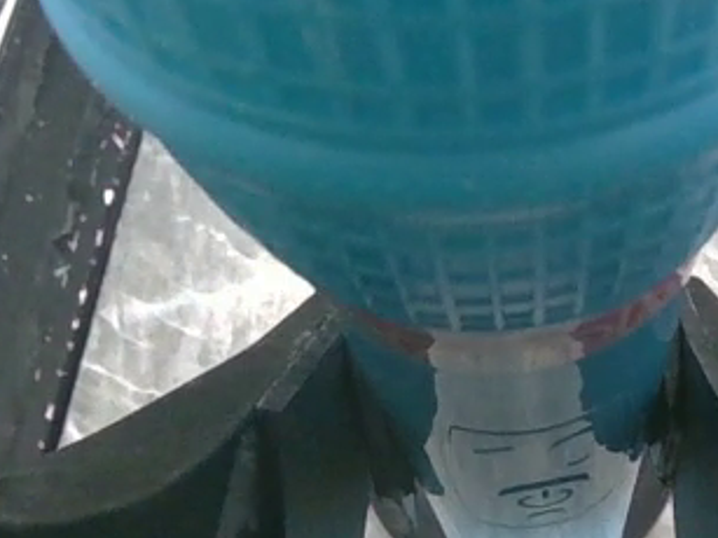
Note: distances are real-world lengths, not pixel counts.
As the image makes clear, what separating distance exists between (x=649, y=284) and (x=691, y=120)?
0.083 ft

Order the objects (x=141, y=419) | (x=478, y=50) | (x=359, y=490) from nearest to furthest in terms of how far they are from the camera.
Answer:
(x=478, y=50) → (x=141, y=419) → (x=359, y=490)

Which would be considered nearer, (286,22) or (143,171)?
(286,22)

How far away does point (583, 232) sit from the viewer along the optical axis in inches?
2.73

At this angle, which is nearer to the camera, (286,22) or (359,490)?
(286,22)

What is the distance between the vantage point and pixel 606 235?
7.0 centimetres

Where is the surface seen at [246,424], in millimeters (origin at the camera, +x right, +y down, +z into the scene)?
(-9, 13, 95)

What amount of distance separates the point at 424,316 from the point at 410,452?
0.150 ft

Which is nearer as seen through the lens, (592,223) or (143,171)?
(592,223)

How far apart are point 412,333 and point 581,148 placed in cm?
3.2

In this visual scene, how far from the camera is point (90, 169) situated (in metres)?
0.409

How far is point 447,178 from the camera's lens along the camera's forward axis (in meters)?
0.063

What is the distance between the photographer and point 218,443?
9.1 centimetres

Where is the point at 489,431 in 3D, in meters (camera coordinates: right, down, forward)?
(0.014, 0.017, 0.109)

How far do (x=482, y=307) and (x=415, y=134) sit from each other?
0.074ft

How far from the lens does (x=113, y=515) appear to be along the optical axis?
0.069m

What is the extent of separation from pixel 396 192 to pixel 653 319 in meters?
0.043

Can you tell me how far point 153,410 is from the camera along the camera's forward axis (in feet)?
0.333

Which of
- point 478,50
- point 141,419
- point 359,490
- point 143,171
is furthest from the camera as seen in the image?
point 143,171

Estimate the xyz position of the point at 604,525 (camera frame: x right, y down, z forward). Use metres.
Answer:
(0.036, 0.037, 0.148)

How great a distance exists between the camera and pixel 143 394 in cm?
37.6

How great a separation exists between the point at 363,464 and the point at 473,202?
0.079m

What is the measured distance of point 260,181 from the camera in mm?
68
